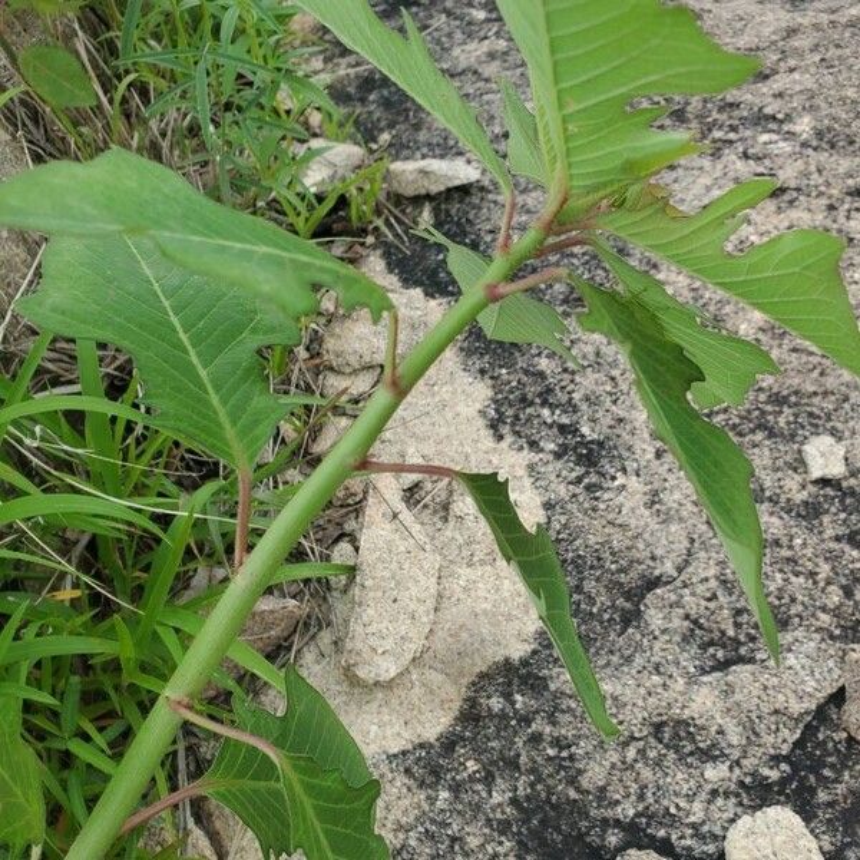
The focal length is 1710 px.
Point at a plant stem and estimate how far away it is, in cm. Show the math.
Position in the image: (273, 558)
Edge pixels: (66, 856), (548, 214)
Apparent span = √((548 − 66)² + (856 − 214)²) = 803 px
Real span ≈ 25.9 cm
Depth = focal length × real span / apparent span = 1710 × 25.9 / 803 = 55.2 cm
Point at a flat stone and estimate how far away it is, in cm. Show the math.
Position in the image: (390, 588)
Edge pixels: (383, 682), (396, 480)
Apparent span = √((396 − 383)² + (682 − 480)²) = 202 px
Real span ≈ 9.7 cm
Depth = focal length × real span / apparent span = 1710 × 9.7 / 202 = 82.1 cm
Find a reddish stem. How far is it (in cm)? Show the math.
Position in the image: (242, 519)
Edge pixels: (237, 572), (245, 469)
Apparent span = √((245 − 237)² + (572 − 469)²) = 103 px
Real span ≈ 3.5 cm
Depth = focal length × real span / apparent span = 1710 × 3.5 / 103 = 58.1 cm
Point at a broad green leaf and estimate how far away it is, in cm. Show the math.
Position in the image: (690, 435)
Edge pixels: (584, 283), (779, 650)
Apparent span = √((779 − 584)² + (650 − 283)²) = 416 px
Real span ≈ 12.5 cm
Depth = focal length × real span / apparent span = 1710 × 12.5 / 416 = 51.4 cm
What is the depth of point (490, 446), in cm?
87.7
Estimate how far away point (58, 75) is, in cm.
88.6
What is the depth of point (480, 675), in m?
0.786
